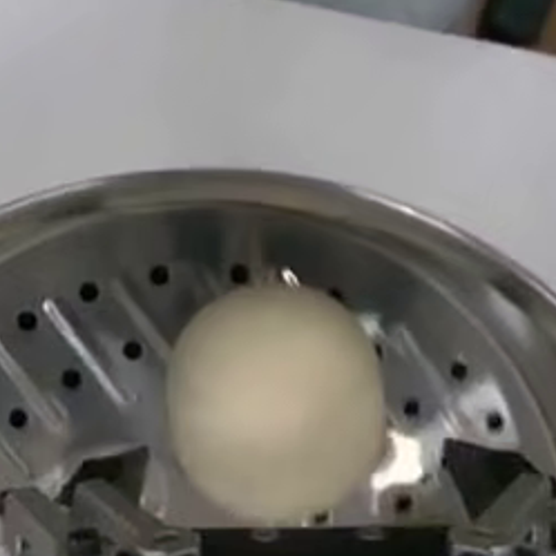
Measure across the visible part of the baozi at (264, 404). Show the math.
Actual size ≈ 6.9 cm
Opposite edges: (166, 404), (385, 404)
Apparent size = 385 − 166 = 219 px
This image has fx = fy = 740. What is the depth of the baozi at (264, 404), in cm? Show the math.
Distance = focal length × actual size / apparent size = 740 × 6.9 / 219 = 23.3 cm
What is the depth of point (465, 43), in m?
0.419
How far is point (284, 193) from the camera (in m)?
0.189
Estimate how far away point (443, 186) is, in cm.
42.2
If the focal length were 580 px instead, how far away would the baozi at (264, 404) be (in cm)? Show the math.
Distance = focal length × actual size / apparent size = 580 × 6.9 / 219 = 18.3 cm
